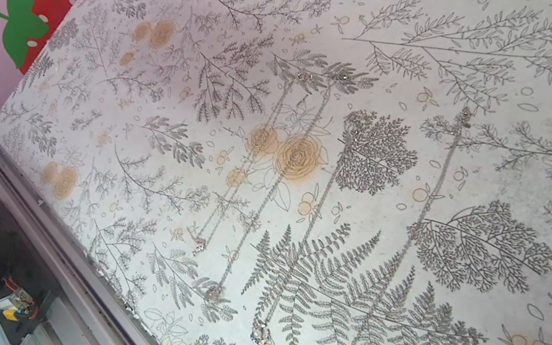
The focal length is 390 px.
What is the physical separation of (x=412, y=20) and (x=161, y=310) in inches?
11.82

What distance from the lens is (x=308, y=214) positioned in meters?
0.299

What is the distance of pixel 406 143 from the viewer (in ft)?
0.959

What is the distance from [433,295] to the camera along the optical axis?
0.243 meters

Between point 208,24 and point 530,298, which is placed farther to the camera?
point 208,24

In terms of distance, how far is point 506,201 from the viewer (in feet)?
0.822

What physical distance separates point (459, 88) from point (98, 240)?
0.341 metres

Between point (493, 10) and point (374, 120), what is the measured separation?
0.110m

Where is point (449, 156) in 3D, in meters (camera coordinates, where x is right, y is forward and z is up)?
(0.114, 0.276, 0.009)

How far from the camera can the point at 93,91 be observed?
491mm

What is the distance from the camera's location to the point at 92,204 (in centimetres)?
40.6

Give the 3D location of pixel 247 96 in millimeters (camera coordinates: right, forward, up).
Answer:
(-29, 376, 66)

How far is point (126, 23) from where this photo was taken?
52.1cm

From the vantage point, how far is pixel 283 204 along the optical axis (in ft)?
1.022

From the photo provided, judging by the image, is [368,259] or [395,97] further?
[395,97]

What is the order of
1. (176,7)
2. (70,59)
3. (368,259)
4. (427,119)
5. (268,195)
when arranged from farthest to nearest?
(70,59) > (176,7) > (268,195) > (427,119) > (368,259)

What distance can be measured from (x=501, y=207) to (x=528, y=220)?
0.60 inches

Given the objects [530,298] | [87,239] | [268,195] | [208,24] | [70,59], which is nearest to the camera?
[530,298]

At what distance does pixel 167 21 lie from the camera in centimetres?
48.3

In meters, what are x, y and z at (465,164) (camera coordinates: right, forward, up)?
(0.122, 0.269, 0.004)

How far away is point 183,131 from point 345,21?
0.586ft

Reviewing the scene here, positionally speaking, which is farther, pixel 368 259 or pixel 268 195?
pixel 268 195

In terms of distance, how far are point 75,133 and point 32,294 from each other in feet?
0.616
